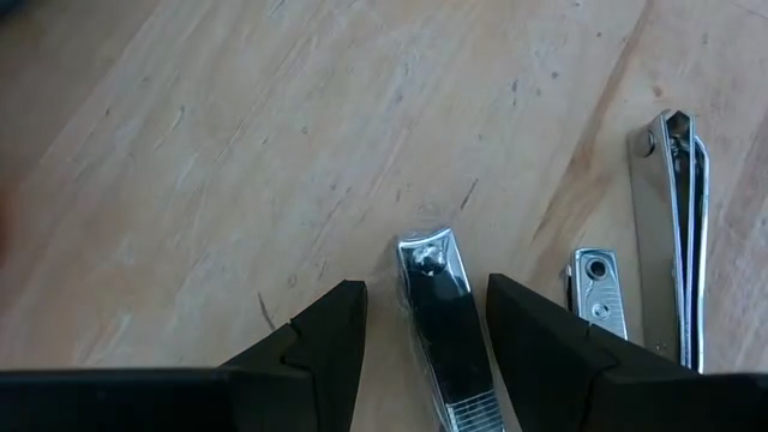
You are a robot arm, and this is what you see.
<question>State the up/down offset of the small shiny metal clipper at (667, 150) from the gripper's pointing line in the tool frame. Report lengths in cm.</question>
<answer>3.9 cm up in the wrist view.</answer>
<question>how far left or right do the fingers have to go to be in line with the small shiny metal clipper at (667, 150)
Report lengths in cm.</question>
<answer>About 6.0 cm to the right, I think.</answer>
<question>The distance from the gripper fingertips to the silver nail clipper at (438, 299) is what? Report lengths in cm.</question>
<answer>It measures 1.4 cm.</answer>
